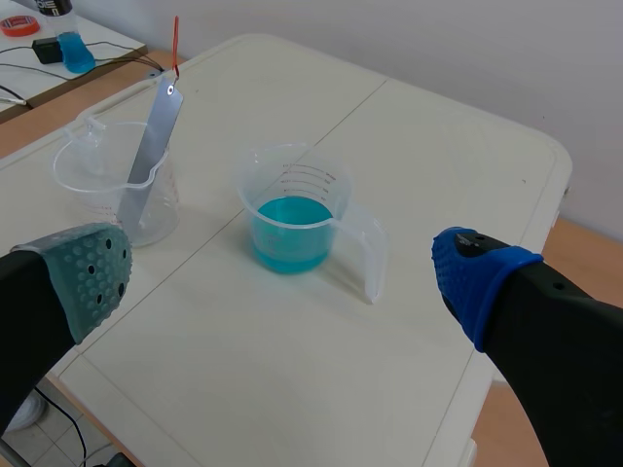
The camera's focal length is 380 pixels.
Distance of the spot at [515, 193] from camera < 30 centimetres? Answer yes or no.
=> no
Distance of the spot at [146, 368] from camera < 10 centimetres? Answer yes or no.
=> no
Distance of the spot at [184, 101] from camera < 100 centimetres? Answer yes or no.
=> yes
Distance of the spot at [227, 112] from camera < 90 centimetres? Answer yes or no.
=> yes
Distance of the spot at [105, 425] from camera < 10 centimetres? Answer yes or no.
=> no
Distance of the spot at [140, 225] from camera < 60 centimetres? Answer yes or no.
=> yes
